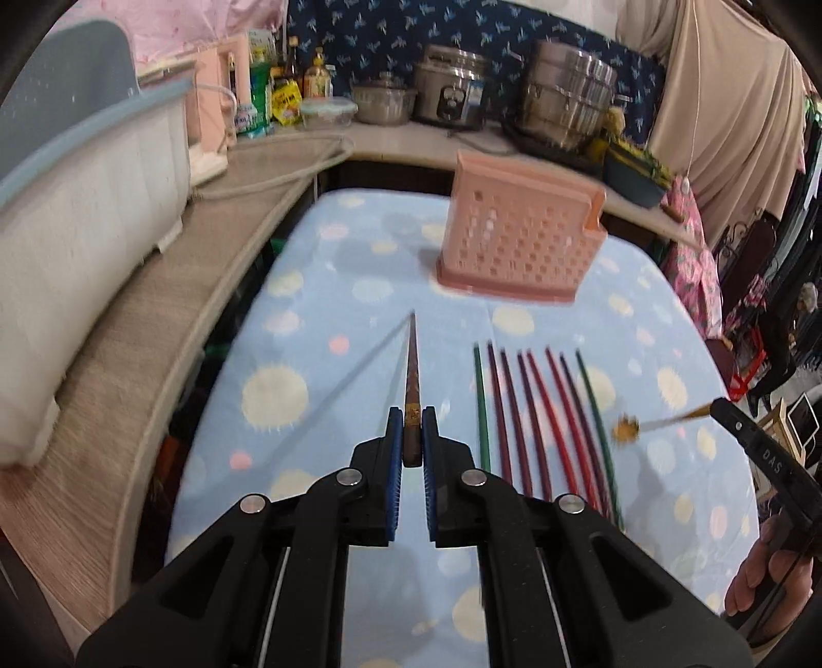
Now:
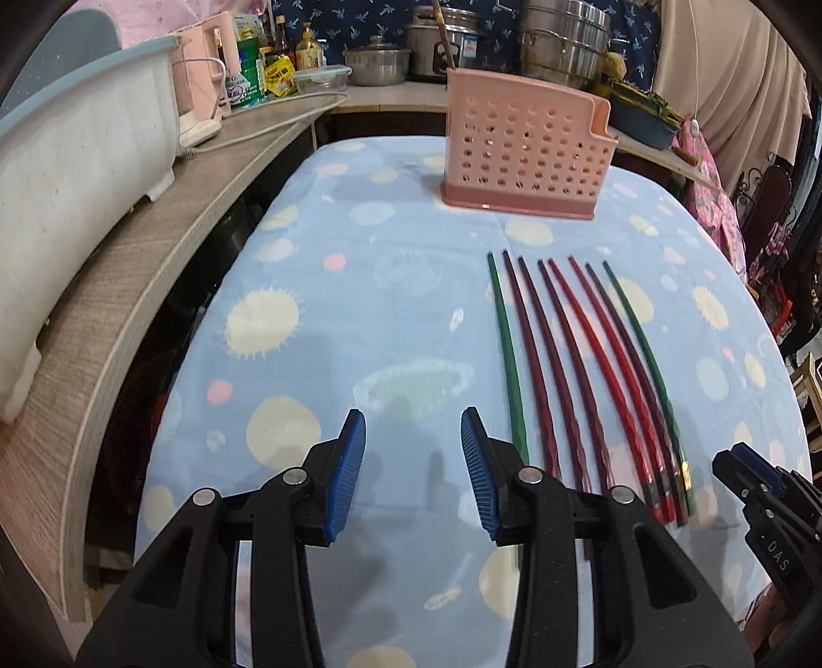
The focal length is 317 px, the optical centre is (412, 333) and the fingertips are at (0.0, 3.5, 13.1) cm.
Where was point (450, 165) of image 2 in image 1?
[448, 250]
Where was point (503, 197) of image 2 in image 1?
[493, 284]
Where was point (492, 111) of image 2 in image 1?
[493, 207]
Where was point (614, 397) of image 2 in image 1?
[568, 482]
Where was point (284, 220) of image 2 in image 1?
[289, 287]
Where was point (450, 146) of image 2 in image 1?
[451, 233]
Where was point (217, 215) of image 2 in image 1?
[230, 289]
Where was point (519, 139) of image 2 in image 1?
[515, 234]
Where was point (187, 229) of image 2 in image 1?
[204, 305]
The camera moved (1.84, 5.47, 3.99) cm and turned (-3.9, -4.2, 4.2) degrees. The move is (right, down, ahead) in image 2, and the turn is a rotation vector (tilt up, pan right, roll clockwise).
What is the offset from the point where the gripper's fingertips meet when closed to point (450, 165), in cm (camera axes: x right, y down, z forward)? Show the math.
Same point in image 1: (448, 250)
Lens distortion: too large to triangulate
Depth by eye ≈ 28.6 cm
Right of the camera ≈ 3.8 cm
Down from the camera ≈ -16.9 cm
From the fingertips = (right, down, depth) − fingertips = (3.8, -16.9, 28.6) − (0.0, 3.5, 13.1) = (3.8, -20.4, 15.5) cm
Is that point where the fingertips would close? no
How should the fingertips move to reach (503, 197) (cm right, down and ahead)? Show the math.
Same point in image 1: (493, 284)
Lens distortion: too large to triangulate
Depth by eye ≈ 30.2 cm
Right of the camera ≈ 9.6 cm
Down from the camera ≈ -14.3 cm
From the fingertips = (right, down, depth) − fingertips = (9.6, -14.3, 30.2) − (0.0, 3.5, 13.1) = (9.6, -17.8, 17.1) cm
Is that point where the fingertips would close? no
